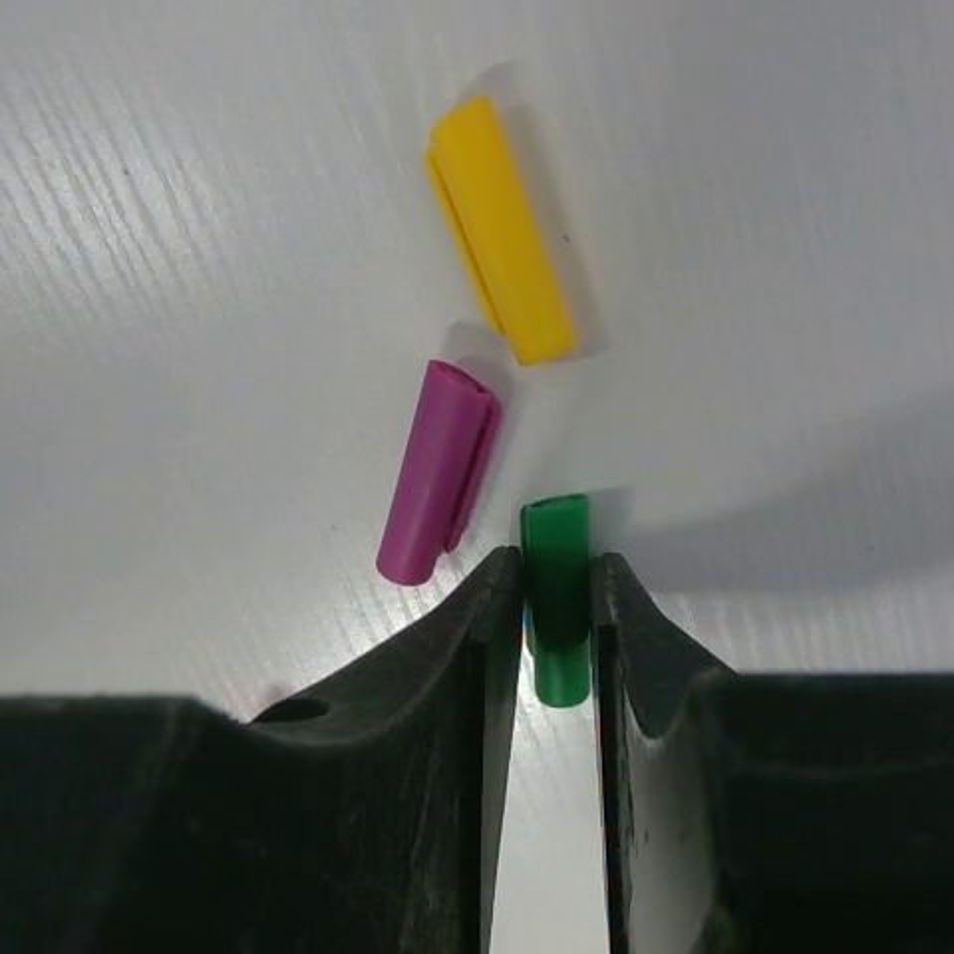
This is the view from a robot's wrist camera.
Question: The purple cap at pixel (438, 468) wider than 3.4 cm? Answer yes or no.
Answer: no

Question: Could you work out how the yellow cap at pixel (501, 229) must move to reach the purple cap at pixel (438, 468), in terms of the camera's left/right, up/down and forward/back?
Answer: left by 1.3 cm, down by 3.8 cm and forward by 1.3 cm

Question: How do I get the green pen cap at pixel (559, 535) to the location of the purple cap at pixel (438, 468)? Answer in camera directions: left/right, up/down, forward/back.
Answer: left by 2.1 cm, up by 1.2 cm and back by 0.6 cm

